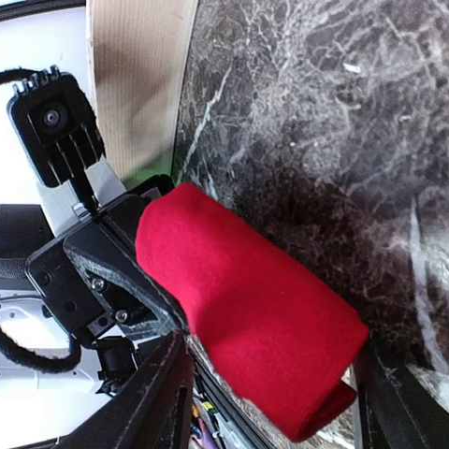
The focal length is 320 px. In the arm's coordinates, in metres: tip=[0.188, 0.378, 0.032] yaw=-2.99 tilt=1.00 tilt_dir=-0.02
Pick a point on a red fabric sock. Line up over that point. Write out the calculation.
Red fabric sock: at (277, 334)
Spot straight below the gripper: (273, 339)
Error right in the image ~ 0.002 m
Error up in the image ~ 0.004 m
Image right, in the arm's axes = (cos(yaw), sin(yaw)) = (cos(-2.99), sin(-2.99)) = (-0.989, -0.151)
Image up, in the arm's axes = (-sin(yaw), cos(yaw)) = (0.151, -0.989)
Move = error right * image right + error up * image up = 0.002 * (-0.989, -0.151) + 0.004 * (0.151, -0.989) = (-0.001, -0.004) m
Goal = tip + move = (0.188, 0.378) + (-0.001, -0.004) = (0.187, 0.374) m
Distance to move = sqrt((-0.001)**2 + (-0.004)**2) = 0.004 m
Lined up before the move (within 0.02 m)? 0.004 < 0.02, so yes
